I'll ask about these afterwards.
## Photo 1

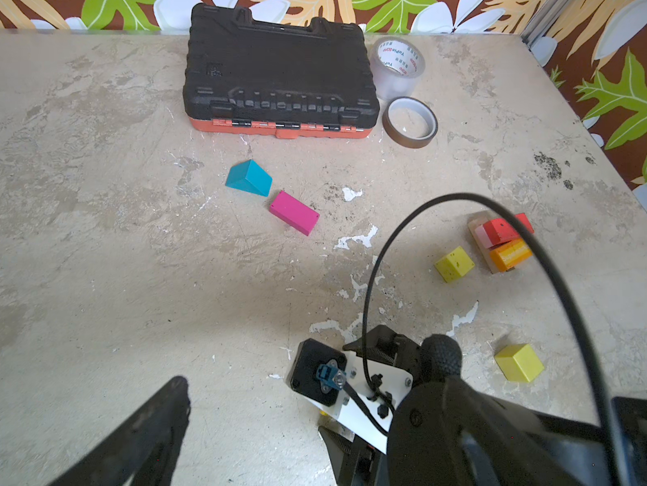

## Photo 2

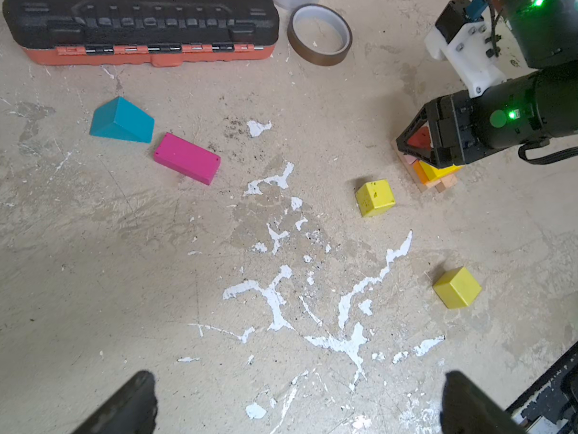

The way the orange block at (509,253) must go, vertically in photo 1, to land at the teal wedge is up.
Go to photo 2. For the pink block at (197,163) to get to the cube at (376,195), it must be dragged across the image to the right.
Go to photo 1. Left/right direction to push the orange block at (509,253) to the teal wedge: left.
